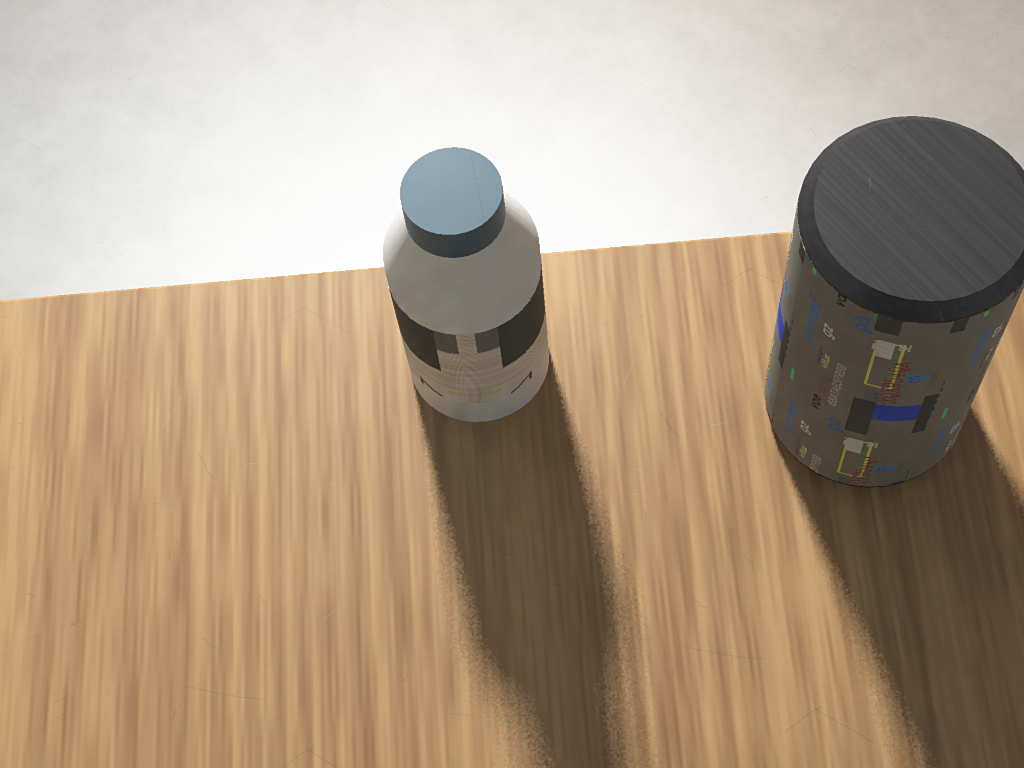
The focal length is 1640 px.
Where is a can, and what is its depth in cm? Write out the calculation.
Position in the image: (893, 297)
Endpoints: (783, 282), (1007, 322)
Apparent size = sqrt((1007 - 783)**2 + (322 - 282)**2) = 228 px
Real size ~ 6.3 cm
Distance from the camera = focal length * real size / apparent size = 1640 * 6.3 / 228 = 45.3 cm
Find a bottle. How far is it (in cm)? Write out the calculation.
Position in the image: (467, 287)
Endpoints: (392, 301), (541, 266)
Apparent size = sqrt((541 - 392)**2 + (301 - 266)**2) = 153 px
Real size ~ 4.7 cm
Distance from the camera = focal length * real size / apparent size = 1640 * 4.7 / 153 = 50.4 cm
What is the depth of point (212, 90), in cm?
176.4
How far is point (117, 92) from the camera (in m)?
1.770
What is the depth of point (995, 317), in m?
0.444
